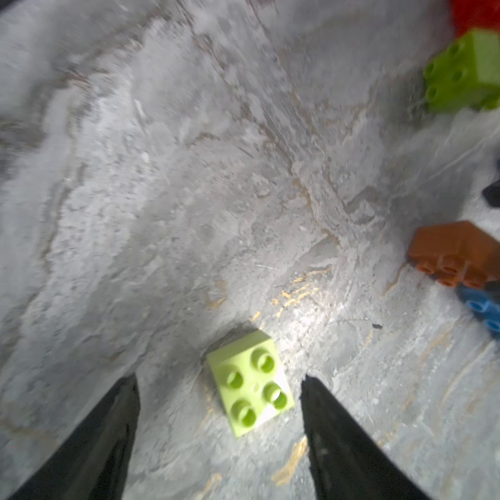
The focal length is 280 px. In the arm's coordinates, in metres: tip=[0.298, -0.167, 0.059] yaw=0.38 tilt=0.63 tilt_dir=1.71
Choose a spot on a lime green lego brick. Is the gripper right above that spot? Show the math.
Lime green lego brick: at (249, 382)
Going straight down, the gripper lands at: (206, 362)
Error right in the image: about 0.019 m
Error up in the image: about -0.006 m
Image right, in the arm's axes = (cos(yaw), sin(yaw)) = (cos(0.38), sin(0.38)) = (0.929, 0.371)
Image up, in the arm's axes = (-sin(yaw), cos(yaw)) = (-0.371, 0.929)
Move = error right * image right + error up * image up = 0.019 * (0.929, 0.371) + (-0.006) * (-0.371, 0.929) = (0.020, 0.001) m
Goal = tip + move = (0.298, -0.167) + (0.020, 0.001) = (0.318, -0.166) m
Length of the move = sqrt(0.020^2 + 0.001^2) = 0.02002 m
Lined up (within 0.02 m)? 0.02002 >= 0.02, so no
